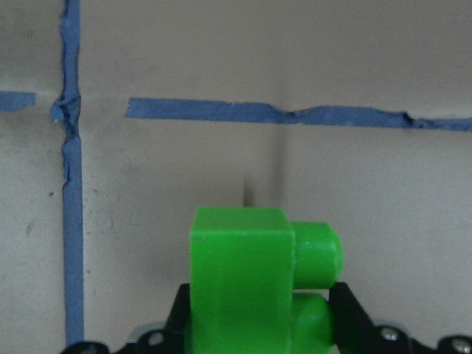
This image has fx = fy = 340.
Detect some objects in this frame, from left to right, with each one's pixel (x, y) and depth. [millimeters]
blue tape strip: [9, 101], 174 mm
blue tape strip: [66, 109], 175 mm
blue tape strip: [139, 108], 176 mm

